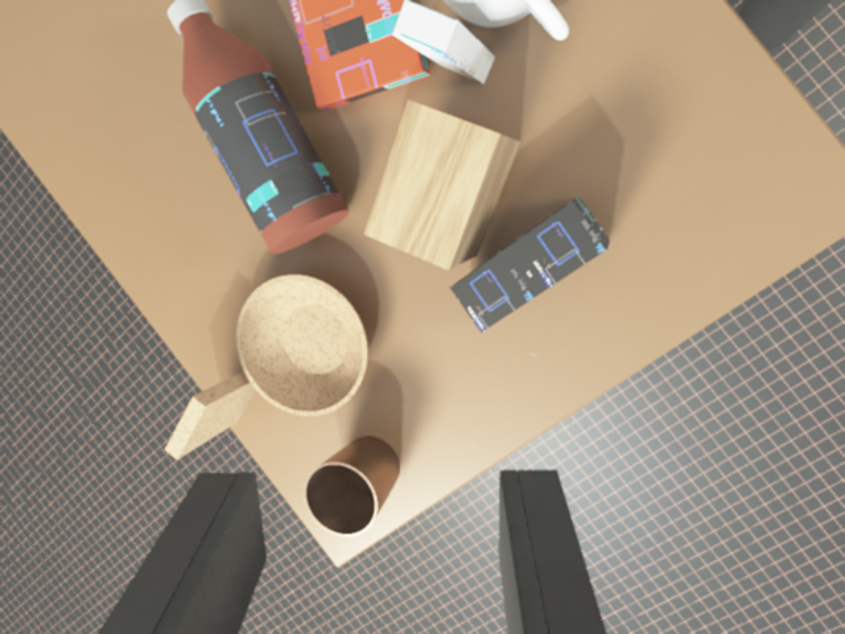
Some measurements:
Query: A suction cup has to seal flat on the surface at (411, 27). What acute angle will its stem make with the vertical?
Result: 0°
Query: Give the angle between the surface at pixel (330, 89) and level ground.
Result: 0°
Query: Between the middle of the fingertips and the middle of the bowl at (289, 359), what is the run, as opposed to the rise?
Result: 23 cm
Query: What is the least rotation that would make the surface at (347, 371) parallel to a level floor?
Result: 39°
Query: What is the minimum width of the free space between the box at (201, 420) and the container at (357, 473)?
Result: 9 cm
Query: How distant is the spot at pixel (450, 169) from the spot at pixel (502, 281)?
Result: 8 cm
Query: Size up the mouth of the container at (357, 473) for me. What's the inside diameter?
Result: 6 cm
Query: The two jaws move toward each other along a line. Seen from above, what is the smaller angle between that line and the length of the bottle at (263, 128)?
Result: 61°
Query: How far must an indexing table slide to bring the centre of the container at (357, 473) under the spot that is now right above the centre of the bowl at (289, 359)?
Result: 12 cm
